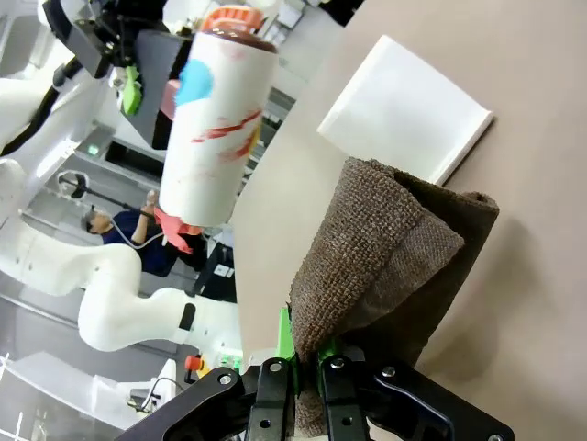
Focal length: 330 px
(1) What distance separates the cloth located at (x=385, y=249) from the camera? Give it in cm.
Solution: 10.6 cm.
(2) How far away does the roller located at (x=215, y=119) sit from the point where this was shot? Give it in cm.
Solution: 15.7 cm.
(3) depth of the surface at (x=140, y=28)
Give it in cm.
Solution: 24.7 cm.
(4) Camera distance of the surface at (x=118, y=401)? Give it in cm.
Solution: 79.5 cm.
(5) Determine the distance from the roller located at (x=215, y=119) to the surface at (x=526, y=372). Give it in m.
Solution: 0.224 m.
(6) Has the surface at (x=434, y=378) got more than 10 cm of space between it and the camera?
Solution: Yep.
